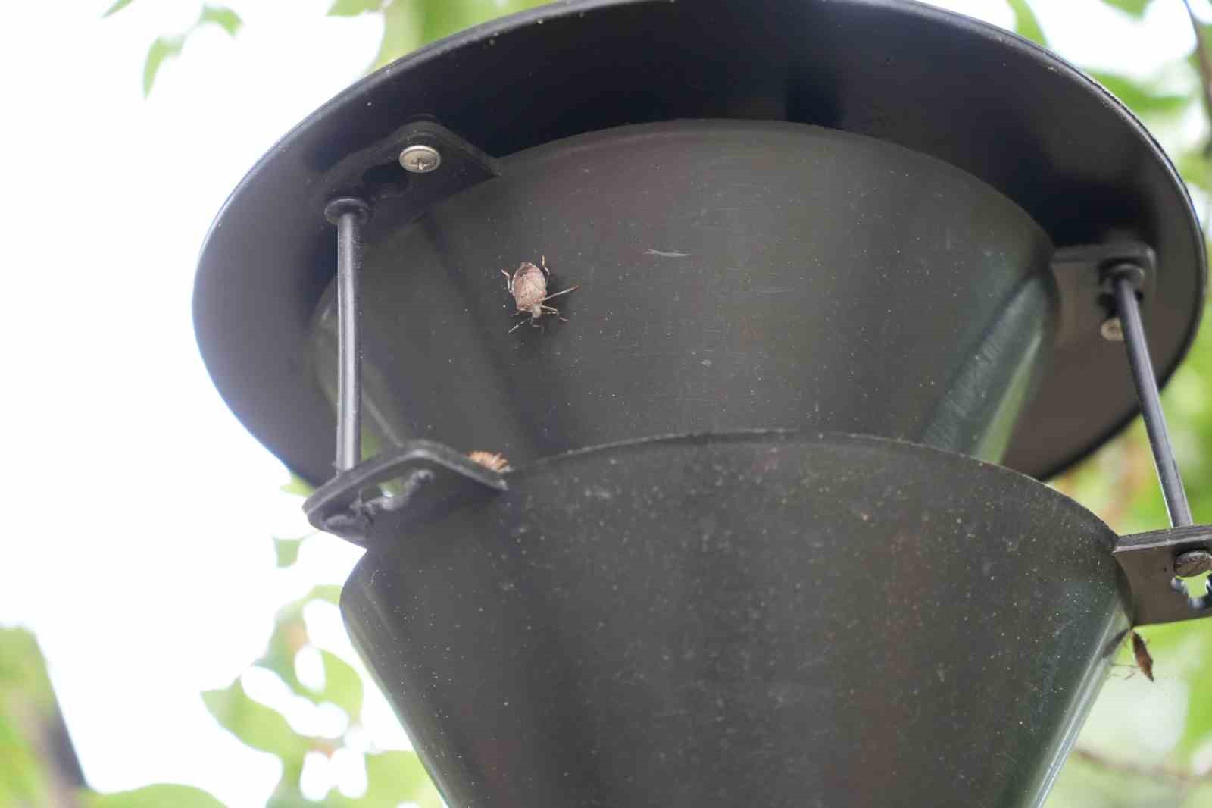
<question>How far off is the metal rod @ [349, 329] from whoever took this picture (mm)? A rough figure will do. Number only.</question>
<answer>531</answer>
<question>Need to know the nearer one: point [576, 551] or point [1082, 213].</question>
<answer>point [576, 551]</answer>
<question>What distance separates point [723, 364] from the camera (mm)? A rough figure will do. Number only.</question>
<answer>531</answer>
<question>Guess how far the brown insect on bracket @ [532, 292] is from the lens. Measure in mm. A rough figure will do. Number only.</question>
<answer>535</answer>
<question>depth from camera for point [860, 524]
Measure in mm. A rough figure will do. Number only.</question>
<answer>489</answer>
